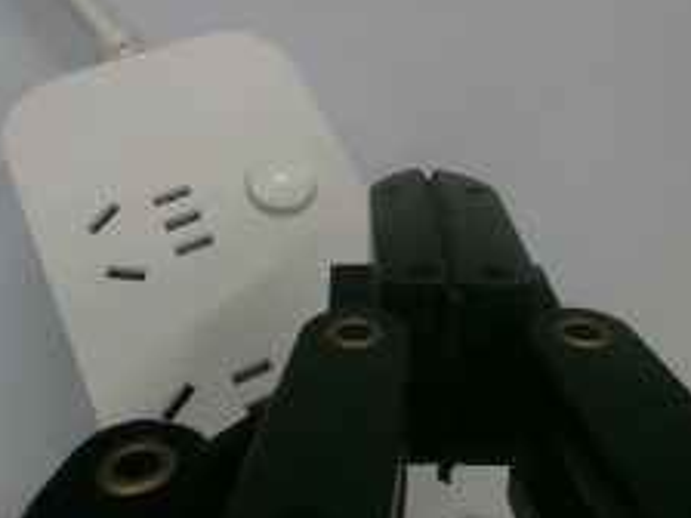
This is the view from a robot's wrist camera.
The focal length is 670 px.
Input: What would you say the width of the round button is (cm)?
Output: around 1.5 centimeters
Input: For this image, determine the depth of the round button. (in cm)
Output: around 14.7 centimeters
